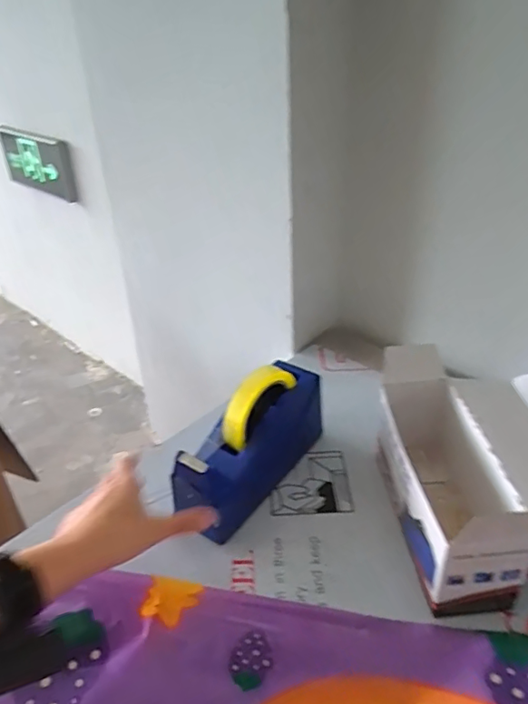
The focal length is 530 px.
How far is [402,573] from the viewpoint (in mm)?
508

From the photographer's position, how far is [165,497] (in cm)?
60.5

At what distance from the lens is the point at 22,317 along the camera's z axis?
1892mm

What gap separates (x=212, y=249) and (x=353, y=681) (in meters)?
1.46

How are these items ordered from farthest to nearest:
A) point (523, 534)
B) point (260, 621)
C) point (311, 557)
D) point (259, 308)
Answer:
1. point (259, 308)
2. point (311, 557)
3. point (260, 621)
4. point (523, 534)

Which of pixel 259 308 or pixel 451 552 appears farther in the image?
pixel 259 308

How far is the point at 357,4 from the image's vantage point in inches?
24.82

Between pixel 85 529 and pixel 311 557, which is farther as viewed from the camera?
pixel 311 557

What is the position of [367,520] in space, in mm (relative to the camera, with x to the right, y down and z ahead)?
(110, 178, 561)

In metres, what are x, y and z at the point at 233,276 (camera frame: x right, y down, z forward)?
(-0.106, -0.265, 1.860)

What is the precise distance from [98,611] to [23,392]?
1.22 metres

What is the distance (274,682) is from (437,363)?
14.92 inches

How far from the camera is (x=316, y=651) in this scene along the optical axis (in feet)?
1.47

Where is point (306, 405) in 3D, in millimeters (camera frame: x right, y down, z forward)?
(48, 61, 606)

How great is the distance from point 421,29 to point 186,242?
3.704ft

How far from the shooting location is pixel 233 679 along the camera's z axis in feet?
1.42

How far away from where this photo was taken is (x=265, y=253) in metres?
1.80

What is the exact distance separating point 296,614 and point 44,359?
1454mm

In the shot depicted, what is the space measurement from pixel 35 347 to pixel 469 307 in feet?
4.71

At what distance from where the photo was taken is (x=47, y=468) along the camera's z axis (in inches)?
51.56

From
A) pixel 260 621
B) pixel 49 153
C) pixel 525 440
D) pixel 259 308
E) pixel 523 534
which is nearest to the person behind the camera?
pixel 523 534

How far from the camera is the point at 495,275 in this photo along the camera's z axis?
93.1 cm

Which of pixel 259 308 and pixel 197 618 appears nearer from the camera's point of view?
pixel 197 618
